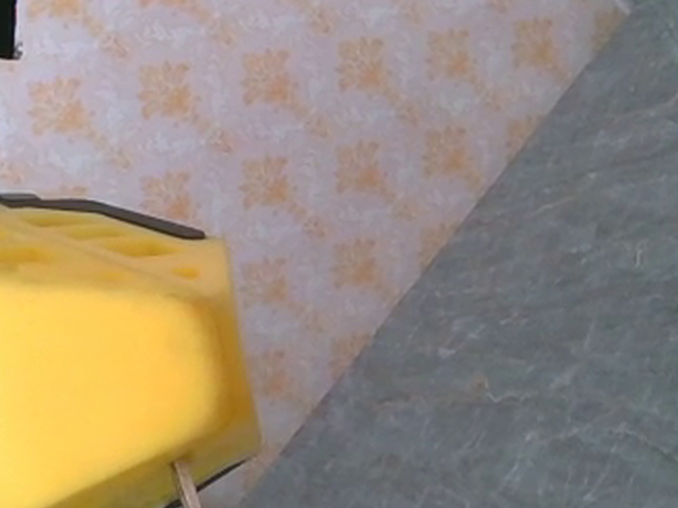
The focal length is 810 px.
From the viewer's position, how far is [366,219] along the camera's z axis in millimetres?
802

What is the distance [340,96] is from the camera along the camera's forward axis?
77.4cm

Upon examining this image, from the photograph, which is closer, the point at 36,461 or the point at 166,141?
the point at 36,461

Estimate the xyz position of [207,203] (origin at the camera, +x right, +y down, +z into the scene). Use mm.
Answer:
(-121, -46, 738)

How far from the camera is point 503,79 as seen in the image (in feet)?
2.75

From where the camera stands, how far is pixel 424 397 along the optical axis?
63.6cm

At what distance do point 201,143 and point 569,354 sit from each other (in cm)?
36.7

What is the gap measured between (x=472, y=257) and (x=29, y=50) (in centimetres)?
41.6

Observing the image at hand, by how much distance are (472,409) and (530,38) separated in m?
0.43

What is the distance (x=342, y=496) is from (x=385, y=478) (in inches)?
1.79

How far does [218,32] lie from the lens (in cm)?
72.2

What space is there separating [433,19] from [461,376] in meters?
0.36

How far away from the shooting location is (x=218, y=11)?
2.362 ft

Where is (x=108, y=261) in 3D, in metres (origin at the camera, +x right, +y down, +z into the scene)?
(-0.029, 0.001, 0.098)

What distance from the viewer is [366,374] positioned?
0.72 metres

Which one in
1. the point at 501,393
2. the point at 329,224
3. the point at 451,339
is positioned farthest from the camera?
the point at 329,224

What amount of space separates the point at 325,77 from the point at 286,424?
1.104ft

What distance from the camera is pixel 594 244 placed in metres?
0.61

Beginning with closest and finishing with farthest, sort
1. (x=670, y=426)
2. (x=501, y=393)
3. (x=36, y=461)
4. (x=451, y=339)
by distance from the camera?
(x=36, y=461) → (x=670, y=426) → (x=501, y=393) → (x=451, y=339)

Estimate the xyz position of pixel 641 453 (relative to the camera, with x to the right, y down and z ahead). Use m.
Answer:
(0.166, 0.111, 0.459)

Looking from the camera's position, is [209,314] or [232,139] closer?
[209,314]

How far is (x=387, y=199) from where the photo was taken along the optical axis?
2.650 ft

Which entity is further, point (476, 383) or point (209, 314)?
point (476, 383)
